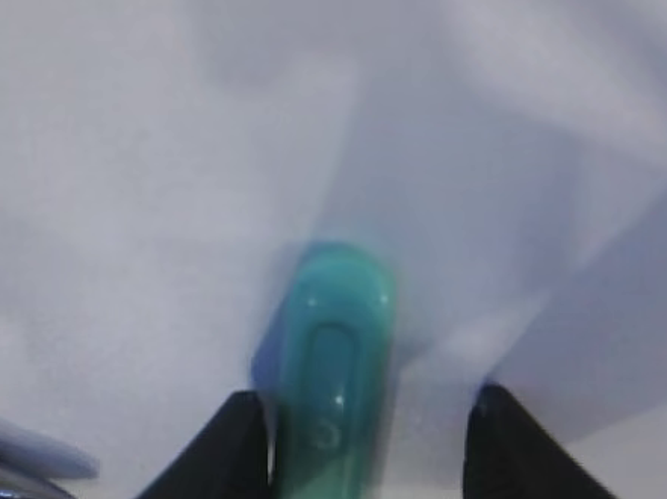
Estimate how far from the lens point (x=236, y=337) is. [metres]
Along the camera's viewing axis, point (x=236, y=337) is 0.118 m out.
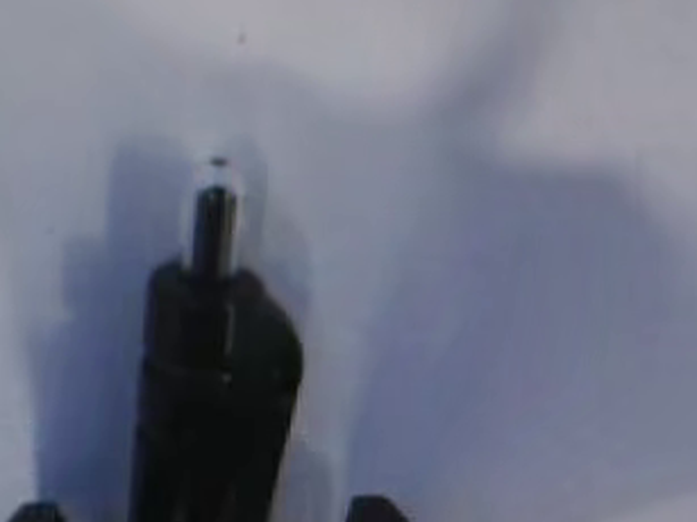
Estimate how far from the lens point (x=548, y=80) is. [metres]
Along the camera's viewing axis, point (x=548, y=80) is 0.108 m out.
